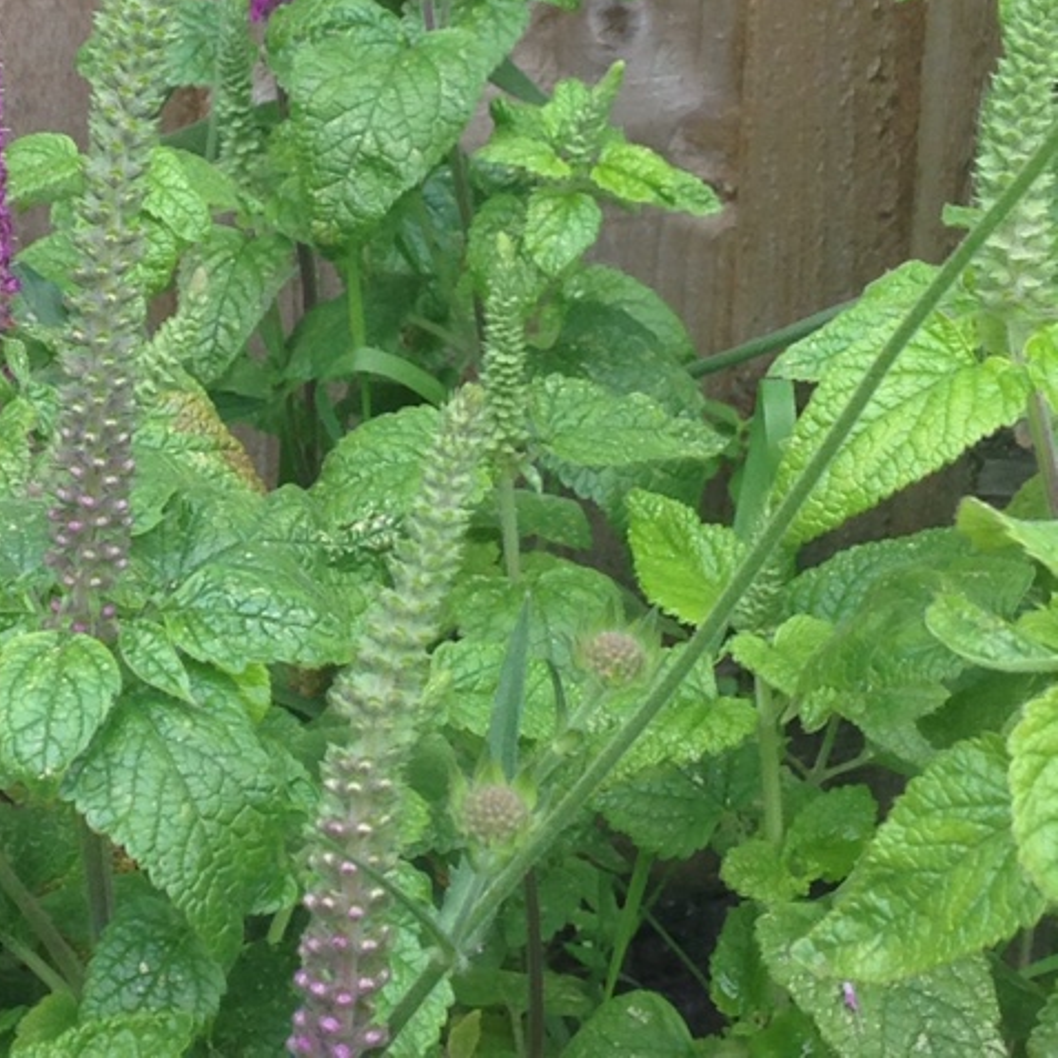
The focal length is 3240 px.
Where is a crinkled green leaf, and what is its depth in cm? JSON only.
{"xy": [187, 804], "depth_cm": 79.6}
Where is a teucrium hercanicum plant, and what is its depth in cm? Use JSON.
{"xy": [116, 211], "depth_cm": 71.2}
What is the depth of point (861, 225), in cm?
134.1
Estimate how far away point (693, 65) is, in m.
1.32
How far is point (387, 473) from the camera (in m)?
0.96
